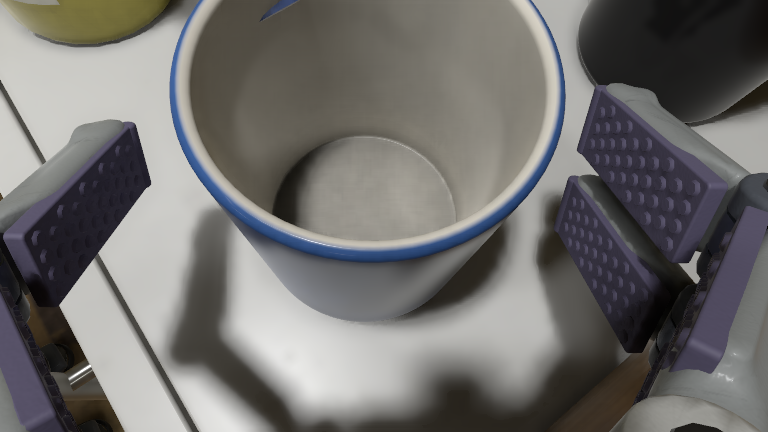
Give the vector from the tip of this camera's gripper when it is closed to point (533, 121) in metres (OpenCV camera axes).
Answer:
(0.038, -0.006, -0.024)

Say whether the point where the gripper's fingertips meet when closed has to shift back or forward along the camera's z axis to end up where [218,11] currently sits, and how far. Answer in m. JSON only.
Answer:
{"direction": "back", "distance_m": 0.025}

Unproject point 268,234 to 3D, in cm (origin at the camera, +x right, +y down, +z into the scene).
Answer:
(-2.0, 0.3, 8.6)

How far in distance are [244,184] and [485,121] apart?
0.070 meters

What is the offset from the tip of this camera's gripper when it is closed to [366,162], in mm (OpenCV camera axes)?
(-1, -6, 60)

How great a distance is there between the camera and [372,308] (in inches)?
5.49

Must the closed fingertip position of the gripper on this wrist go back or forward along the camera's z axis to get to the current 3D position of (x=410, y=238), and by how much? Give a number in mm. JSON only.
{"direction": "back", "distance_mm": 43}

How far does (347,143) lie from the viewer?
0.191m

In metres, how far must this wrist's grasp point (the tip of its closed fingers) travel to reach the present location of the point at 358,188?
0.056

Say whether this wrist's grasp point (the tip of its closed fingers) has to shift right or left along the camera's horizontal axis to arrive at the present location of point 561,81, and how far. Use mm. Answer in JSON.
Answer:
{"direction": "right", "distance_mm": 42}

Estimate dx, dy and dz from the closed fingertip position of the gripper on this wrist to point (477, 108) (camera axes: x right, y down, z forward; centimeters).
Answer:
(3.3, -1.7, 1.2)

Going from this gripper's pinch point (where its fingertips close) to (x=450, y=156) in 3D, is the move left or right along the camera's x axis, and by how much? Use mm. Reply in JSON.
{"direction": "right", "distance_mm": 29}

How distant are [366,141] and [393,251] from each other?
113 millimetres

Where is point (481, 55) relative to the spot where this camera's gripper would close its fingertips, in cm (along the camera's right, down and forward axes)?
(3.1, -2.7, -0.3)

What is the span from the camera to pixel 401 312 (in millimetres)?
162

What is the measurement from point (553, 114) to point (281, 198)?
112 millimetres

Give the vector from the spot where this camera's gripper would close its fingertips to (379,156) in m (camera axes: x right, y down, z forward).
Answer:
(0.004, -0.009, 0.061)

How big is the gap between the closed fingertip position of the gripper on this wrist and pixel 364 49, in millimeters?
40

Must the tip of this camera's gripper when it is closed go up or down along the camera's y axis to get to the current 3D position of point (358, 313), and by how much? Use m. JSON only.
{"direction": "down", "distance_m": 0.044}

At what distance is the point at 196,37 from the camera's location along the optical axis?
0.326 ft
